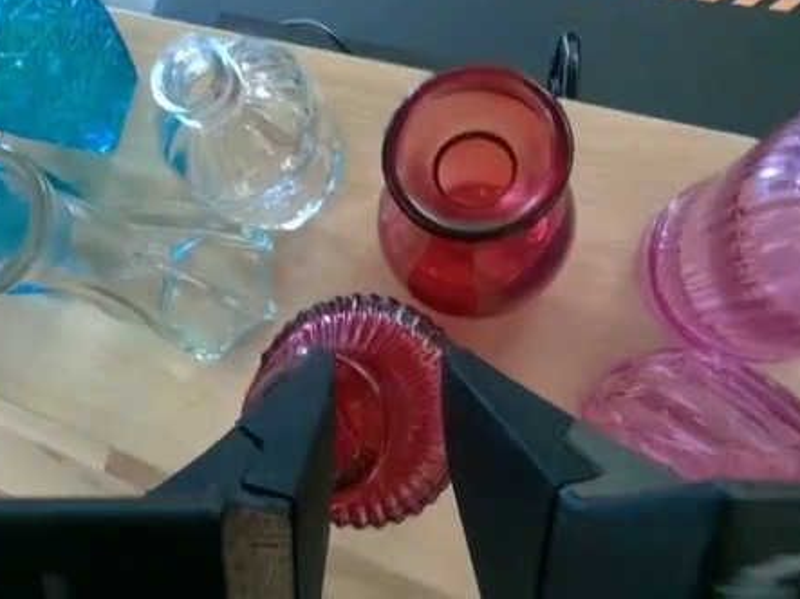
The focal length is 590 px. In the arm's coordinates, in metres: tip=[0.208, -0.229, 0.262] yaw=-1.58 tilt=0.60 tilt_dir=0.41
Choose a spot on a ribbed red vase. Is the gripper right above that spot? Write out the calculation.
Ribbed red vase: at (358, 408)
Going straight down, the gripper lands at: (389, 373)
Gap right in the picture ≈ -0.005 m
Gap up in the picture ≈ -0.007 m
Picture right, in the arm's axes = (cos(yaw), sin(yaw)) = (cos(-1.58), sin(-1.58)) = (-0.009, -1.000)
Picture up, in the arm's axes = (-sin(yaw), cos(yaw)) = (1.000, -0.009)
Move = gap right × picture right + gap up × picture up = -0.005 × (-0.009, -1.000) + (-0.007) × (1.000, -0.009) = (-0.007, 0.005) m
New position = tip + move = (0.208, -0.229) + (-0.007, 0.005) = (0.201, -0.224) m
Distance to move = √((-0.007)² + 0.005²) = 0.009 m
Lined up (within 0.02 m)? 0.009 < 0.02, so yes
